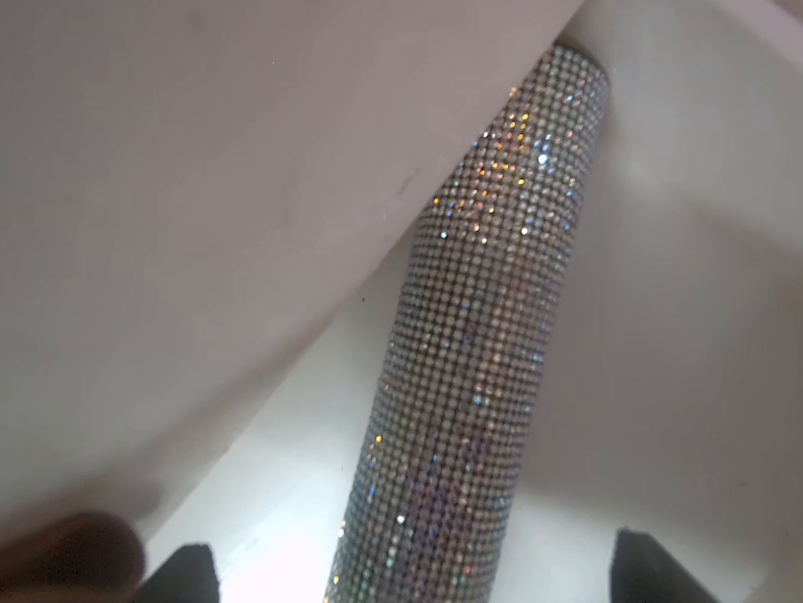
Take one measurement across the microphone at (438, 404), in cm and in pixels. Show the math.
Actual size ≈ 3.8 cm
Edges: (377, 389), (528, 426)
Apparent size = √((528 - 377)² + (426 - 389)²) = 155 px
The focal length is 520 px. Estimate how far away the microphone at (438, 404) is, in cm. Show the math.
Distance from the camera = focal length × actual size / apparent size = 520 × 3.8 / 155 = 12.7 cm
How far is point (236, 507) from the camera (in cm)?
16.6
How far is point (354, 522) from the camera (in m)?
0.125
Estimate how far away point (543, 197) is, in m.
0.128
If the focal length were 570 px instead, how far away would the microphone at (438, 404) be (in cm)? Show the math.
Distance from the camera = focal length × actual size / apparent size = 570 × 3.8 / 155 = 14.0 cm
